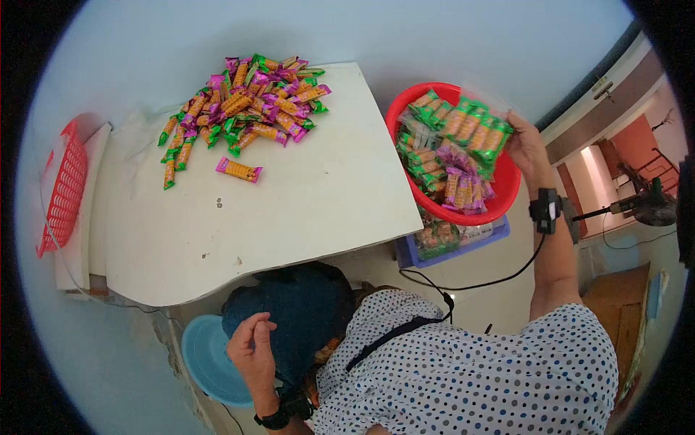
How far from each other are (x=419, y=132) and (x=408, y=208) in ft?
0.759

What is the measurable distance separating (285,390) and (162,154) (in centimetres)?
60.0

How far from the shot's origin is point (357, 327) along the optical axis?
1.280ft

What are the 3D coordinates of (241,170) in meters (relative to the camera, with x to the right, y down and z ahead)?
(-0.194, -0.072, 0.345)

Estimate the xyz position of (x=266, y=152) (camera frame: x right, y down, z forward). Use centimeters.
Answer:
(-16.1, -10.9, 37.7)

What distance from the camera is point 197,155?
1.181 ft

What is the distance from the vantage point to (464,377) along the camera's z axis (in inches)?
5.92

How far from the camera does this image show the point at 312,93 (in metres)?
0.380

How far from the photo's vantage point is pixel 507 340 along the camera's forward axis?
169 mm

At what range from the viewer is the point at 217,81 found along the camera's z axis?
309 mm

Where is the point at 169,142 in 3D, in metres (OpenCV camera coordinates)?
(-0.416, -0.156, 0.354)

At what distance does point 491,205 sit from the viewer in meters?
0.456

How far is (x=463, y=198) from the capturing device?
441 millimetres

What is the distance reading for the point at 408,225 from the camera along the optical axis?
14.15 inches
